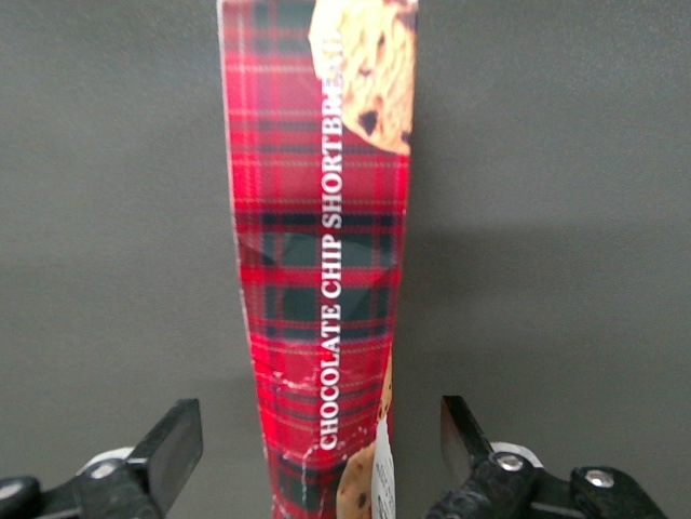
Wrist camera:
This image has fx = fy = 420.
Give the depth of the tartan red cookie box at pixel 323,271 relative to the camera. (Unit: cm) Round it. 8 centimeters
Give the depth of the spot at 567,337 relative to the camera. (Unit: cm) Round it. 17 centimeters
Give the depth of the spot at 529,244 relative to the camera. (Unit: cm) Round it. 16 centimeters
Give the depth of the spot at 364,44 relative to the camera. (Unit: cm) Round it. 7 centimeters
